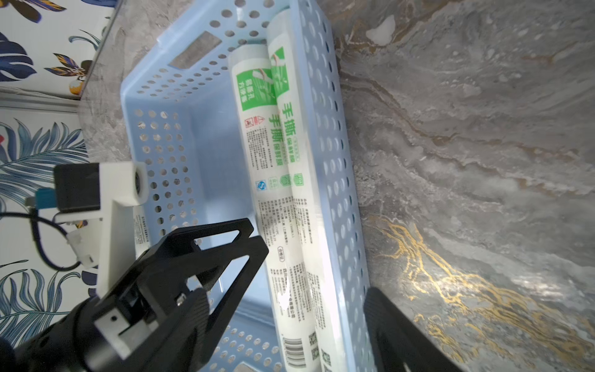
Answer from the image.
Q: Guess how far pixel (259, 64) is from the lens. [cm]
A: It's about 18.4 cm away.
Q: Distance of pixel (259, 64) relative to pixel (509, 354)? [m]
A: I'd say 0.282 m.
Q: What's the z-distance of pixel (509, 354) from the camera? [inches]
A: Somewhere near 5.9 in.
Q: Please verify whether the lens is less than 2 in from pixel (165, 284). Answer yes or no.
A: No.
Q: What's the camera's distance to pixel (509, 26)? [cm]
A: That's 13.0 cm.
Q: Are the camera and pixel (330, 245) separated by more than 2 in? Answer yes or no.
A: Yes.
